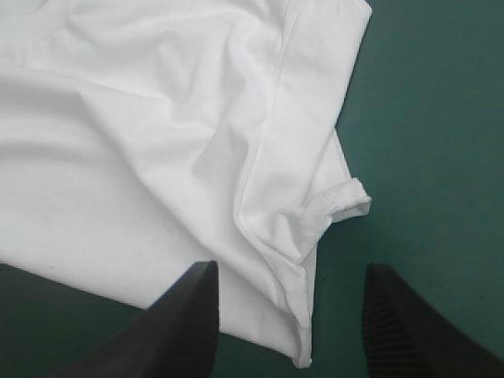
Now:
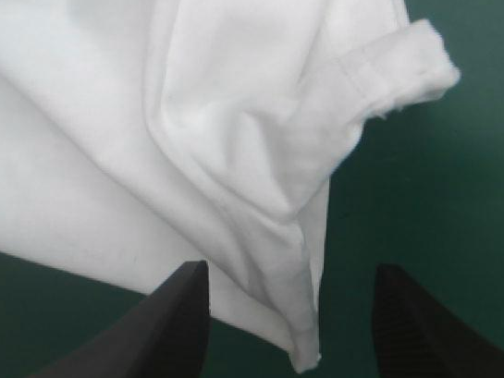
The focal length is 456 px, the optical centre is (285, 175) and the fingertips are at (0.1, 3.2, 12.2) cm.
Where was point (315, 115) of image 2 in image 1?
[312, 212]
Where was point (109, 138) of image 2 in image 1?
[207, 229]
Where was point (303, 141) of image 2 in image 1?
[307, 223]
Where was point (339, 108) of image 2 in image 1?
[322, 209]
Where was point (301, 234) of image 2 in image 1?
[305, 271]
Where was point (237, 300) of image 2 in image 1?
[264, 327]
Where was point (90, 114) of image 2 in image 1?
[199, 216]
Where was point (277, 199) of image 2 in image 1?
[295, 251]
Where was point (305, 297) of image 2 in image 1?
[307, 306]
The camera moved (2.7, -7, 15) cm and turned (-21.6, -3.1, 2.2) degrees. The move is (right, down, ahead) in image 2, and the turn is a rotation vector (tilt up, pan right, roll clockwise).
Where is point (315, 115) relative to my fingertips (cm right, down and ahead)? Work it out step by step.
Same point in image 1: (312, 212)
Lens distortion: small
Corrected for the turn = (312, 212) rotated by (21.6, 3.1, -2.2) degrees = (337, 34)
Parallax in y = 34 - 115 = -81 px
Pixels from centre = 34 - 175 = -141 px
Depth = (focal length * move down - pixels from centre * move ahead) / parallax = (456 * (-7) - (-141) * 15) / (-81) = (-3192 - (-2115)) / (-81) = -1077 / (-81) = 13.3 cm
Right of the camera = (x - centre x) * depth / focal length = (315 - 285) * 13.3 / 456 = 0.9 cm
Down from the camera = (y - centre y) * depth / focal length = (115 - 175) * 13.3 / 456 = -1.8 cm
From the fingertips = (right, down, depth) - fingertips = (0.9, -1.8, 13.3) - (0.1, 3.2, 12.2) = (0.8, -5.0, 1.1) cm
Between the fingers? no
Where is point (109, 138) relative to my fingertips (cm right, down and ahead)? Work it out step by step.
Same point in image 1: (207, 229)
Lens distortion: small
Corrected for the turn = (207, 229) rotated by (21.6, 3.1, -2.2) degrees = (230, 57)
Parallax in x = 230 - 109 = 121 px
Pixels from centre = 230 - 285 = -55 px
Depth = (focal length * move right - pixels from centre * move ahead) / parallax = (456 * 2.7 - (-55) * 15) / 121 = (1231.2 - (-825)) / 121 = 2056.2 / 121 = 17.0 cm
Right of the camera = (x - centre x) * depth / focal length = (109 - 285) * 17.0 / 456 = -6.6 cm
Down from the camera = (y - centre y) * depth / focal length = (138 - 175) * 17.0 / 456 = -1.4 cm
From the fingertips = (right, down, depth) - fingertips = (-6.6, -1.4, 17.0) - (0.1, 3.2, 12.2) = (-6.7, -4.6, 4.8) cm
Between the fingers? no
